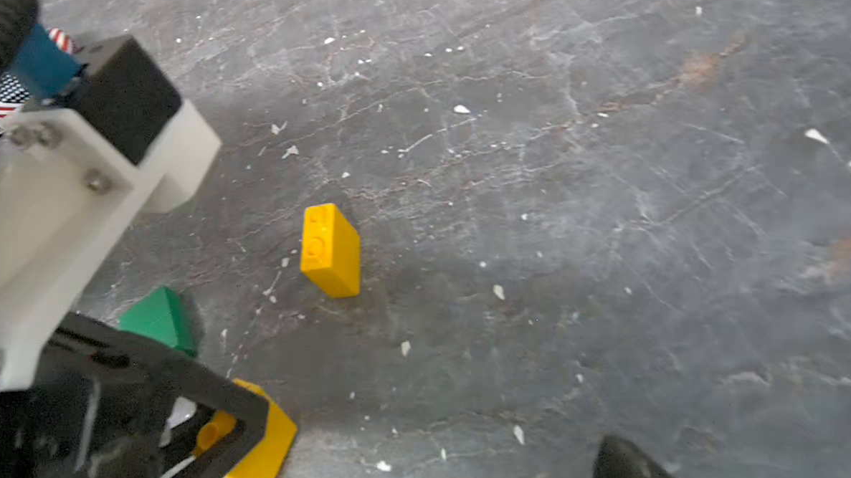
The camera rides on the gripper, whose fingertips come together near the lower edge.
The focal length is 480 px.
- Are my finger tips less than 6 cm off from the yellow brick at pixel (327, 233)? (yes/no)
- no
- tool tip to the green brick at pixel (155, 317), distance please
Measure in centimetres.
- Something like 21.0 cm.
